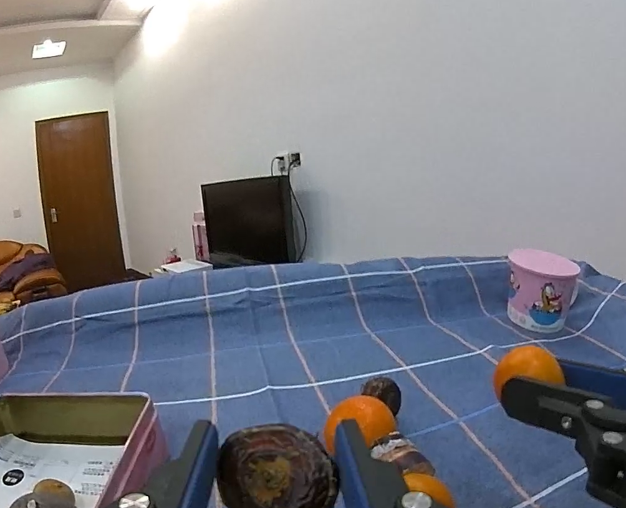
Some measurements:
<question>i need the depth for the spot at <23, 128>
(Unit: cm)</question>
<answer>317.3 cm</answer>
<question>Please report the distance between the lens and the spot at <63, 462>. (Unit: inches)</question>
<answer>7.9 in</answer>
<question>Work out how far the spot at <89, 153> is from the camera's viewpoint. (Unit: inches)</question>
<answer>149.1 in</answer>
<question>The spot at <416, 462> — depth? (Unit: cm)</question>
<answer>17.5 cm</answer>
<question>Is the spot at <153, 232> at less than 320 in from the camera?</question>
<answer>yes</answer>
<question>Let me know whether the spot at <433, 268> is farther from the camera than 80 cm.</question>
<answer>no</answer>
